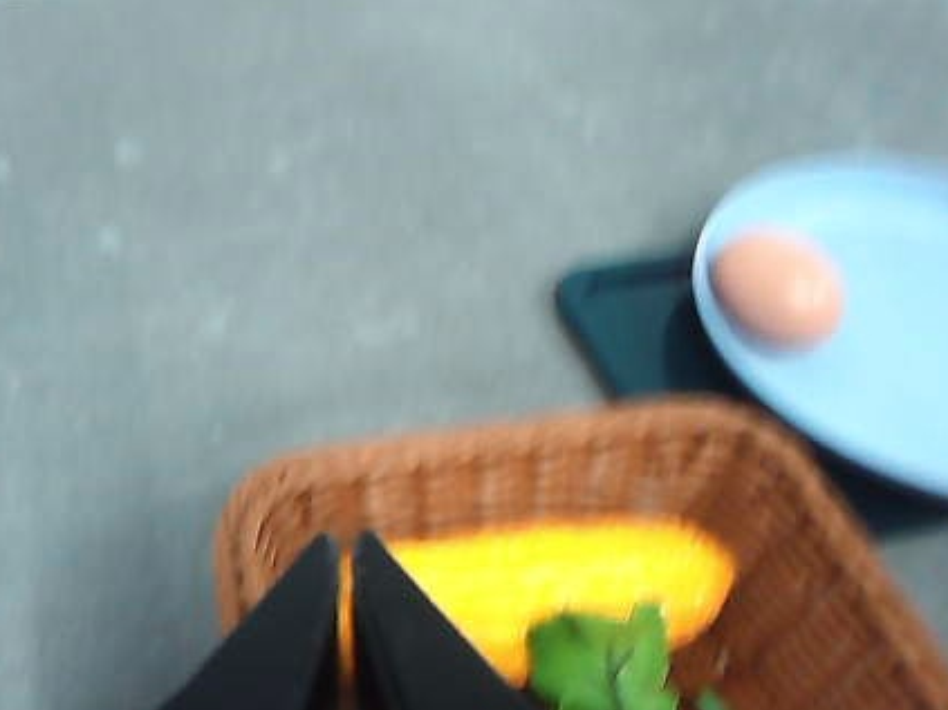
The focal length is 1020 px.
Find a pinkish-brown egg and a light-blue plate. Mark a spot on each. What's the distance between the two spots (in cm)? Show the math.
Pinkish-brown egg: pixel (774, 281), depth ≈ 45.3 cm
Light-blue plate: pixel (924, 388), depth ≈ 46.1 cm
Offset in the image plane ≈ 8.5 cm
Depth offset = 46.1 - 45.3 = 0.8 cm
Straight-line distance = √(offset in the image plane² + depth offset²) = √(8.5² + 0.8²) = 8.5 cm
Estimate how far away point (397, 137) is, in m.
0.593
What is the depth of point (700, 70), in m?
0.666
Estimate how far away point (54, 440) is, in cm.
41.9
